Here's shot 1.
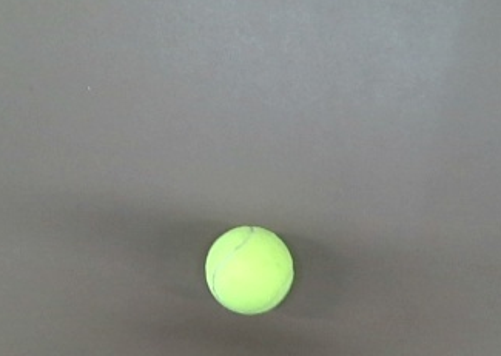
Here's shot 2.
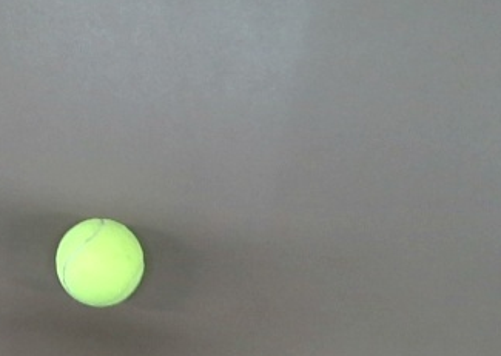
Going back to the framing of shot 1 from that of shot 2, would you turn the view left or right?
left

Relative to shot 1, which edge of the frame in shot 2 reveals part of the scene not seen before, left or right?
right

